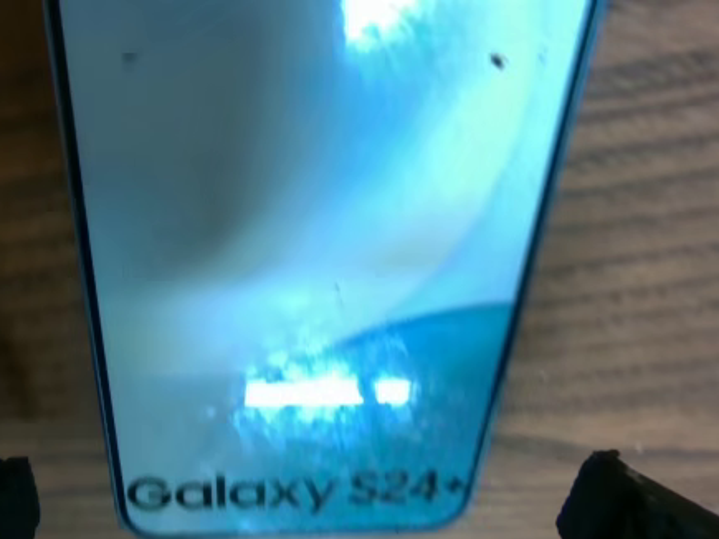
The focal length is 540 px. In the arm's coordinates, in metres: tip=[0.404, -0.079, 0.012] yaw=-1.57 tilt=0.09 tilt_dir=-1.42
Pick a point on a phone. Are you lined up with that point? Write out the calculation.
Phone: pixel (314, 141)
Spot straight below the gripper: (272, 455)
Offset right in the picture ≈ 0.005 m
Offset up in the picture ≈ 0.059 m
Picture right, in the arm's axes = (cos(yaw), sin(yaw)) = (cos(-1.57), sin(-1.57)) = (0.001, -1.000)
Picture up, in the arm's axes = (-sin(yaw), cos(yaw)) = (1.000, 0.001)
Move = offset right * picture right + offset up * picture up = 0.005 * (0.001, -1.000) + 0.059 * (1.000, 0.001) = (0.059, -0.005) m
New position = tip + move = (0.404, -0.079) + (0.059, -0.005) = (0.463, -0.084) m
Length of the move = sqrt(0.059^2 + (-0.005)^2) = 0.059 m
Lined up (within 0.02 m)? 0.059 >= 0.02, so no
